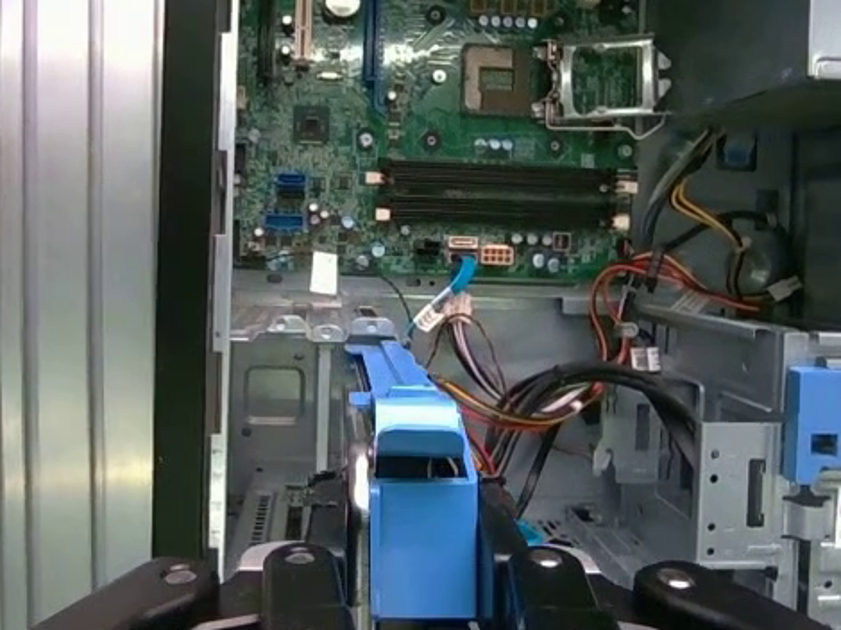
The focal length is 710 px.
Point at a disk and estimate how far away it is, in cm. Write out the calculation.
Position in the image: (419, 500)
Edge pixels: (355, 481), (478, 481)
Apparent size = 478 - 355 = 123 px
Real size ~ 2.5 cm
Distance = focal length * real size / apparent size = 710 * 2.5 / 123 = 14.4 cm
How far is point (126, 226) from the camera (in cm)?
43.6
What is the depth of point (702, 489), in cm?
28.8
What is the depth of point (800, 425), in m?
0.279
